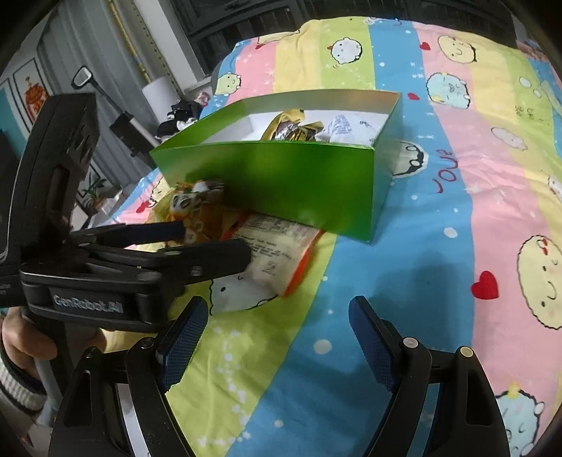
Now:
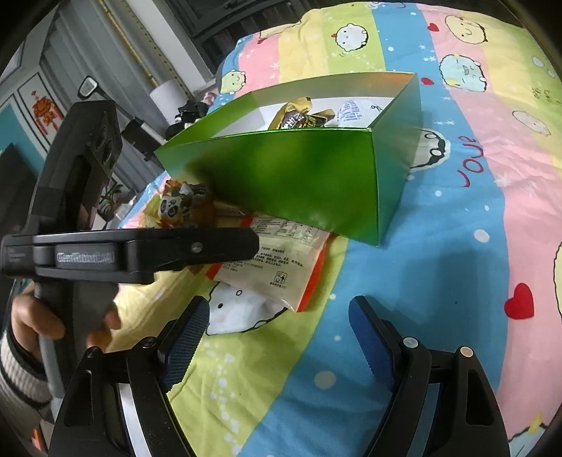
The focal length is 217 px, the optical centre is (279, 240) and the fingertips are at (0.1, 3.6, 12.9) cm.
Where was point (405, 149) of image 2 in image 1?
[389, 160]
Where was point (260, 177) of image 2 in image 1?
[253, 182]
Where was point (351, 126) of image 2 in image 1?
[342, 140]
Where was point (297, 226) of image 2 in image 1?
[290, 225]
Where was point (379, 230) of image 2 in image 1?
[371, 230]
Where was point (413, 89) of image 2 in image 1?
[399, 106]
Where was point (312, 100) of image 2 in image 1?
[305, 112]
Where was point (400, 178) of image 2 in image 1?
[386, 184]
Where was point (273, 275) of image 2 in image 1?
[265, 264]
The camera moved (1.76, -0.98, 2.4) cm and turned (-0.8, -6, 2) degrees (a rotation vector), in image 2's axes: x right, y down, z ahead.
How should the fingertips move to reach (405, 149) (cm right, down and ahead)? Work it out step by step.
In image 1: (389, 160)
Lens distortion: too large to triangulate
Depth ~ 12.4 cm
Right of the camera ~ 8.8 cm
Down from the camera ~ -6.4 cm
Offset = (right, down, depth) - fingertips = (8.8, -6.4, 12.4) - (0.1, 3.6, 12.9) = (8.7, -10.0, -0.5) cm
Between the fingers? no
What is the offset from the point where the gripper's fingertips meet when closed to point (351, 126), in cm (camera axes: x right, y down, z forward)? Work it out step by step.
In image 1: (342, 140)
Lens distortion: too large to triangulate
Depth ~ 15.9 cm
Right of the camera ~ 6.2 cm
Down from the camera ~ -9.7 cm
Offset = (right, down, depth) - fingertips = (6.2, -9.7, 15.9) - (0.1, 3.6, 12.9) = (6.1, -13.3, 3.0) cm
Between the fingers? no
